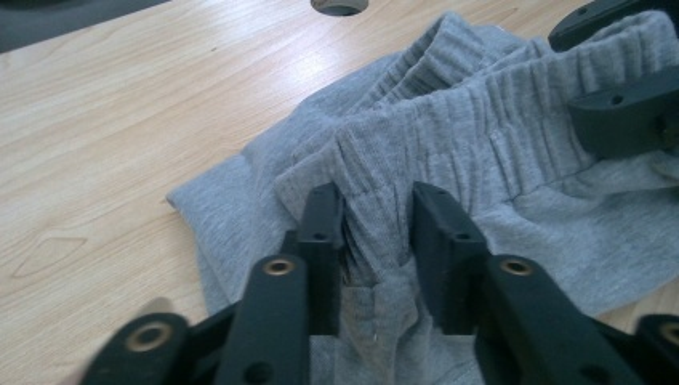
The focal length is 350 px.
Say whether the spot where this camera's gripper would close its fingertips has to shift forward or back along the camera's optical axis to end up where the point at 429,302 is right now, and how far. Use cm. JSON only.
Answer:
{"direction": "back", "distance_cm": 2.8}

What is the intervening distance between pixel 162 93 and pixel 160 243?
110 mm

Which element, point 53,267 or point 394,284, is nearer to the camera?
point 394,284

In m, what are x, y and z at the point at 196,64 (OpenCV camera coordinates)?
(-0.101, -0.089, 0.242)

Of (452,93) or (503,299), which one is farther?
(452,93)

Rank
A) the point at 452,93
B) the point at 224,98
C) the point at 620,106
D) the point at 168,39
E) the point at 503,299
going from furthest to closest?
1. the point at 168,39
2. the point at 224,98
3. the point at 452,93
4. the point at 620,106
5. the point at 503,299

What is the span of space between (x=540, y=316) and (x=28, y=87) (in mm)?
306

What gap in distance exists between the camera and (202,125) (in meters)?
0.209

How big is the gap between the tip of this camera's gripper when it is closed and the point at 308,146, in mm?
34

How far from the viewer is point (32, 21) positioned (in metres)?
1.312

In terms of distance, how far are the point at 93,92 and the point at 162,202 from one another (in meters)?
0.110

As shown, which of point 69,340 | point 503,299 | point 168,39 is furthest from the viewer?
point 168,39

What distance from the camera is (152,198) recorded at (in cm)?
18.1

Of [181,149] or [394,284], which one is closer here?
[394,284]

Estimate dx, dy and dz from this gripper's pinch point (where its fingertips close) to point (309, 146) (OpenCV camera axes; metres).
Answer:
(-0.020, -0.024, 0.011)

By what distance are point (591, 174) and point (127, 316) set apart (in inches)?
7.61

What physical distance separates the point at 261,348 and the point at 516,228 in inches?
3.58

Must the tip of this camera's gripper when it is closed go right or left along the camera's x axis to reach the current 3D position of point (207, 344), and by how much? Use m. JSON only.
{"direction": "left", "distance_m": 0.034}

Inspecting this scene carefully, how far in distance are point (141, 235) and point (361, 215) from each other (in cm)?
12.5

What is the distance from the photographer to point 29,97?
0.222 meters

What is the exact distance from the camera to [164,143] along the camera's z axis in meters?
0.202

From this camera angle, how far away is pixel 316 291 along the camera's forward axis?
0.076 meters

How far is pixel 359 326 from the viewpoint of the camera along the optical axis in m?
0.098

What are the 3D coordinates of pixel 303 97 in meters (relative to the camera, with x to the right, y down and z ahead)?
(-0.024, -0.062, 0.225)

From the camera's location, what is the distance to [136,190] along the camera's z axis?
18.3 centimetres

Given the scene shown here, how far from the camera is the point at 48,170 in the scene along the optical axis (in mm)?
189

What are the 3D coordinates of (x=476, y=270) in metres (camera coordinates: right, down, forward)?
(0.029, 0.017, 0.074)
